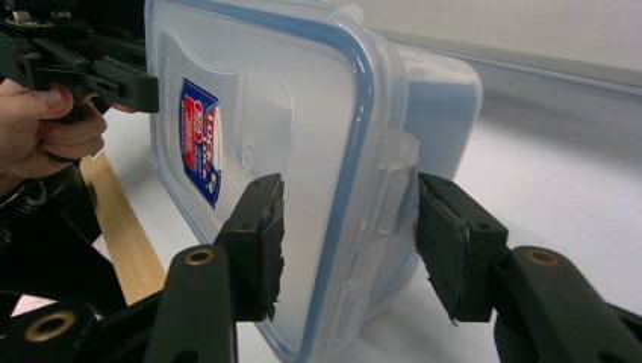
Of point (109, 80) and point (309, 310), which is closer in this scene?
point (309, 310)

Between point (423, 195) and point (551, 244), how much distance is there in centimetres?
9.2

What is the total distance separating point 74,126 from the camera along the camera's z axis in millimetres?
260

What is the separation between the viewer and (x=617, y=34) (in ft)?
0.54

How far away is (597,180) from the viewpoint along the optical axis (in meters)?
0.15

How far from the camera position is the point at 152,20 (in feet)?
0.72

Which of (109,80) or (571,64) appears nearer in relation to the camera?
(571,64)

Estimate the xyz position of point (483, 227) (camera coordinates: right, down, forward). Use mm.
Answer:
(36, 10, 72)

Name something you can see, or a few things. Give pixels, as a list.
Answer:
- container [303, 120]

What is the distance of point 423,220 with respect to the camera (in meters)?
0.10

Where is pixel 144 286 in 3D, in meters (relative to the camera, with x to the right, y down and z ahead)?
(-0.147, 0.089, 0.274)

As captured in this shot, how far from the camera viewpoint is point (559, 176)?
158 mm

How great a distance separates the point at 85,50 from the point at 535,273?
299 mm

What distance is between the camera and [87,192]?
1.346 feet

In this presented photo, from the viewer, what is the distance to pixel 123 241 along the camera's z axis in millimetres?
320

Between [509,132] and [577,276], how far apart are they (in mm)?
141

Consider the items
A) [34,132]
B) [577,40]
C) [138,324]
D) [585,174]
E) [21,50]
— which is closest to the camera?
[138,324]

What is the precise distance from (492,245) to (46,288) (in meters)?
0.52
